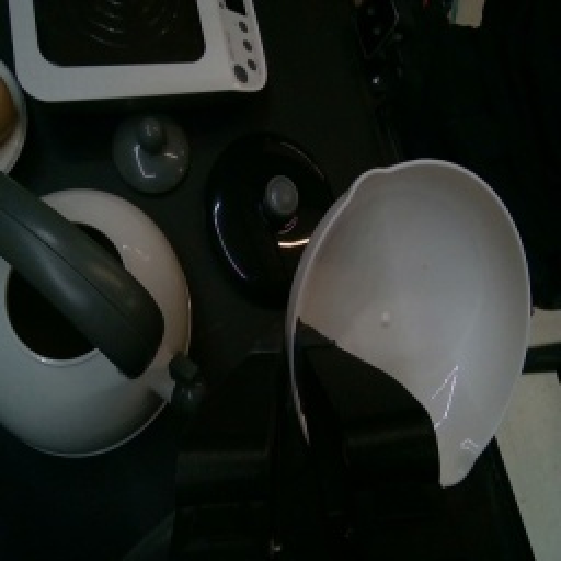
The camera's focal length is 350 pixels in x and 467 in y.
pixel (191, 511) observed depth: 69 mm
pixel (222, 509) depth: 70 mm
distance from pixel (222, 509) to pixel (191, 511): 6 mm
